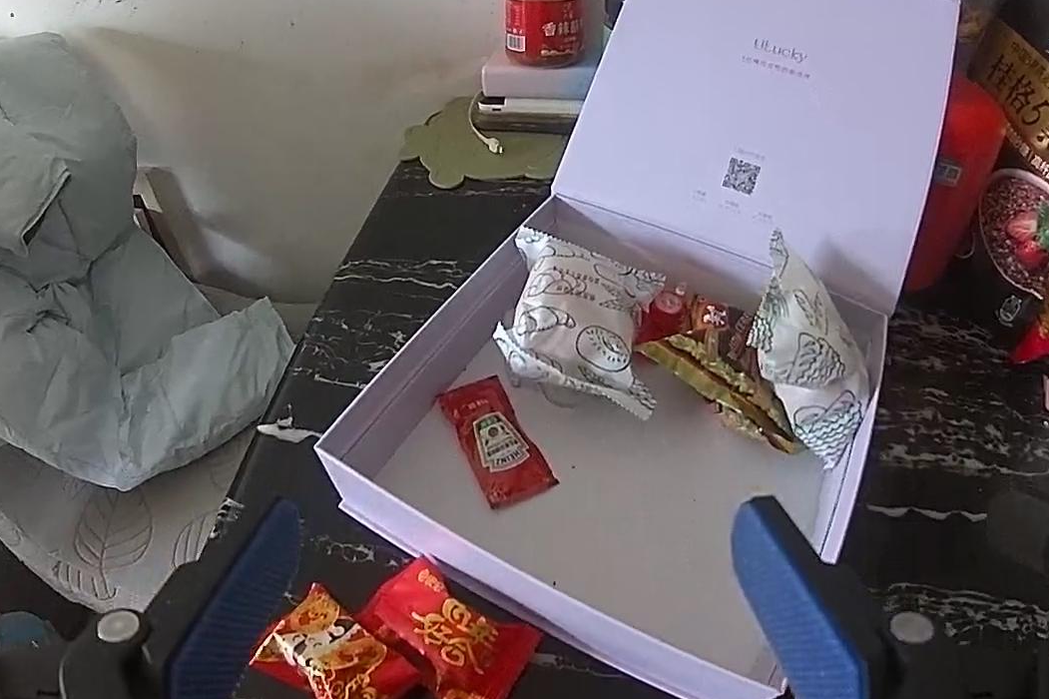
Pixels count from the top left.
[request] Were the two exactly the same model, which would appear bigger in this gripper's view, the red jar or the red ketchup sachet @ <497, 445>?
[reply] the red ketchup sachet
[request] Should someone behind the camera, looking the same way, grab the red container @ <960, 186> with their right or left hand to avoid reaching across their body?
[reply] right
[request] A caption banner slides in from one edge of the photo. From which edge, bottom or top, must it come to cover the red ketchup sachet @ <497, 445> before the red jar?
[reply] bottom
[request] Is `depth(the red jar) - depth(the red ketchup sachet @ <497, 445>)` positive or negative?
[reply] positive
